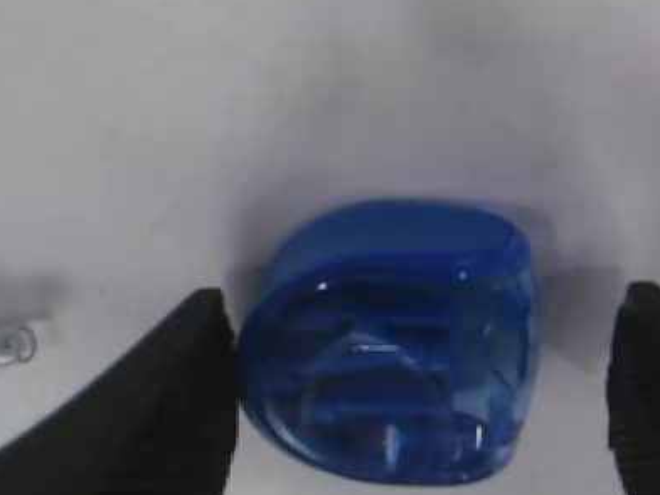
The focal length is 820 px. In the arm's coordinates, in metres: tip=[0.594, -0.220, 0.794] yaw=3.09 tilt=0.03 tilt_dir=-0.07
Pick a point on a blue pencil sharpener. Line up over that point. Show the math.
Blue pencil sharpener: at (391, 342)
Spot straight below the gripper: (418, 308)
Gap right in the image ≈ -0.003 m
Gap up in the image ≈ 0.003 m
Image right, in the arm's axes = (cos(yaw), sin(yaw)) = (cos(3.09), sin(3.09)) = (-0.999, 0.052)
Image up, in the arm's axes = (-sin(yaw), cos(yaw)) = (-0.052, -0.999)
Move = gap right · image right + gap up · image up = -0.003 · (-0.999, 0.052) + 0.003 · (-0.052, -0.999) = (0.003, -0.003) m
New position = tip + move = (0.594, -0.220) + (0.003, -0.003) = (0.597, -0.223) m
Length of the move = √(0.003² + (-0.003)²) = 0.004 m
Lined up to begin with (within 0.02 m)? 0.004 < 0.02, so yes
